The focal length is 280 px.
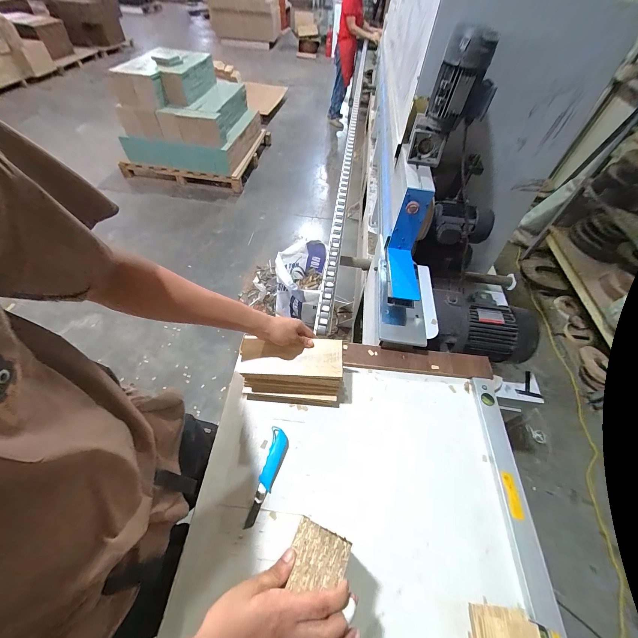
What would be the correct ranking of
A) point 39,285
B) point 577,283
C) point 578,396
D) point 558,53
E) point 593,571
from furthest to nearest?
point 577,283 > point 578,396 > point 593,571 > point 558,53 > point 39,285

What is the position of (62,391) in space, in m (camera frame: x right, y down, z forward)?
(-0.303, 0.086, 0.327)

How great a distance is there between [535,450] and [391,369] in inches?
50.82

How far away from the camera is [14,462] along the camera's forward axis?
0.696 ft

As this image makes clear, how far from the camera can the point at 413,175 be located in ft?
2.763

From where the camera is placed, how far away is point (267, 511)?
1.890ft

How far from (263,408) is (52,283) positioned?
0.492m

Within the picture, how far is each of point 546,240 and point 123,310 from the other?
2754 mm

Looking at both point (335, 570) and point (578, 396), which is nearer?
point (335, 570)

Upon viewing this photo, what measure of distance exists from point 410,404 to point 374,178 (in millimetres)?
1566

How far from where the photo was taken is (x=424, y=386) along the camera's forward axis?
77.0 centimetres

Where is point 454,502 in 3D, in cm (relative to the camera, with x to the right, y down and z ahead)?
(31.4, 42.6, 64.2)

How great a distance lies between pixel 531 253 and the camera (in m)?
2.307

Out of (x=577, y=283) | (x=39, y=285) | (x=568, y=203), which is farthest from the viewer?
(x=568, y=203)

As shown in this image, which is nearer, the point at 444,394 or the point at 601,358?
the point at 444,394

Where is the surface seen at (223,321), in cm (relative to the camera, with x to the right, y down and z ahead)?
(-18.6, 0.5, 53.8)

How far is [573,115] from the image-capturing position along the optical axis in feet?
2.861

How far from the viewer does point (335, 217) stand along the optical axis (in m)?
1.083

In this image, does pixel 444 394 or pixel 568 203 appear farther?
pixel 568 203

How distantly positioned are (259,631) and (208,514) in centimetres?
34.0

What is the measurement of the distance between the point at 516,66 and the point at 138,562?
133.7 centimetres

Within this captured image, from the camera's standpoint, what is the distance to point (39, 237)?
0.918ft

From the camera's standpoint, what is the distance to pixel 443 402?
0.752 metres
